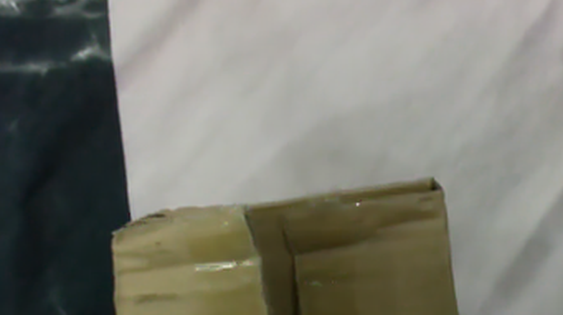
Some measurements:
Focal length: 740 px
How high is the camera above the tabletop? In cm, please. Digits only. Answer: 40
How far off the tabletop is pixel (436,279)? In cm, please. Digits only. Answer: 14
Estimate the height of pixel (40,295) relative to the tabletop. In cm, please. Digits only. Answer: 0
